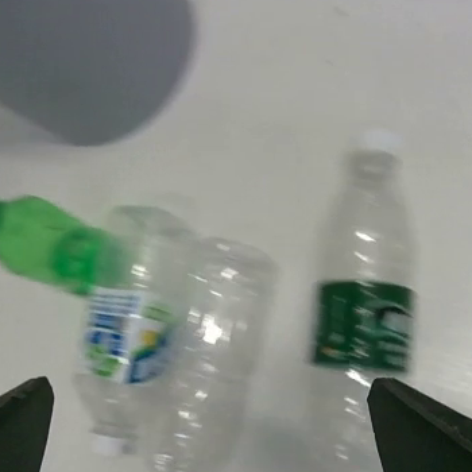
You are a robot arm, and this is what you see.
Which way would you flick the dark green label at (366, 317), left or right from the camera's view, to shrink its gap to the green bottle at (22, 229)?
left
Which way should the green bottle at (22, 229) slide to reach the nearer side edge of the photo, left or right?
left
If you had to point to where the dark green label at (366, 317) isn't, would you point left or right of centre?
left
